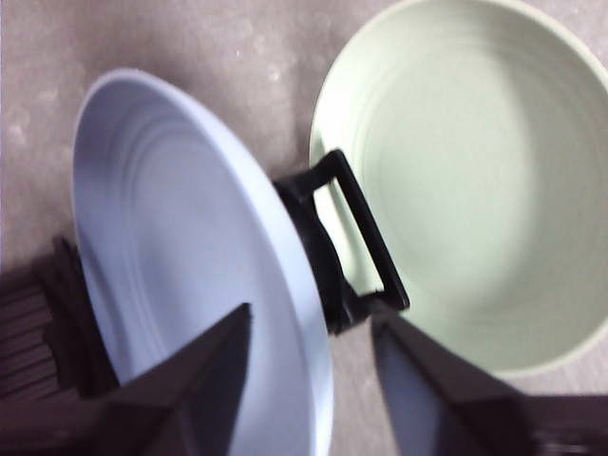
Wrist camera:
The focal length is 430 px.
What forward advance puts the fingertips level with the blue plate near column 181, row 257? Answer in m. 0.091 m
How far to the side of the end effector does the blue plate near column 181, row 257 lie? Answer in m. Left 0.065 m
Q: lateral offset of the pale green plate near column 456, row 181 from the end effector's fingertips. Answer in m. Right 0.081 m
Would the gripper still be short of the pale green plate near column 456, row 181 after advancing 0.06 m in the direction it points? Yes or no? Yes
